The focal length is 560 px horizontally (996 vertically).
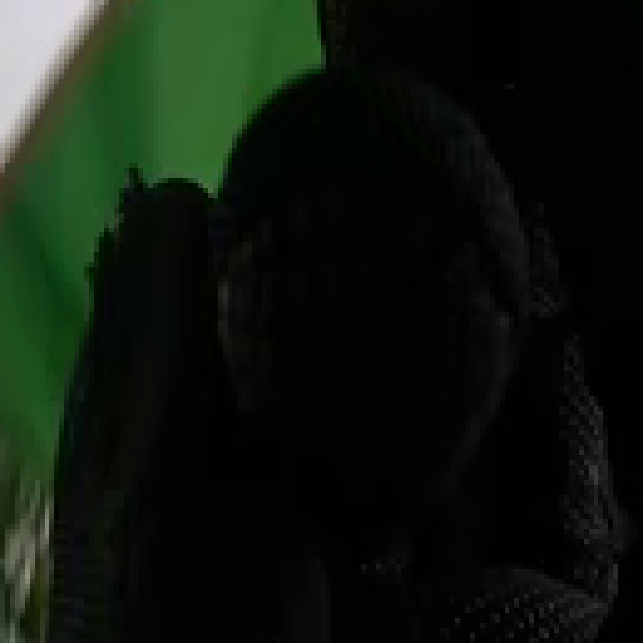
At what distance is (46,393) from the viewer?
1.40 meters

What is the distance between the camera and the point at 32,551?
9.094ft

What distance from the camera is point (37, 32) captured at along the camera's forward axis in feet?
1.07

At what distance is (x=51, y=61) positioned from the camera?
0.37m

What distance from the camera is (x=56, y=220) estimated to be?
1320mm

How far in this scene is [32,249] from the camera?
132.9cm
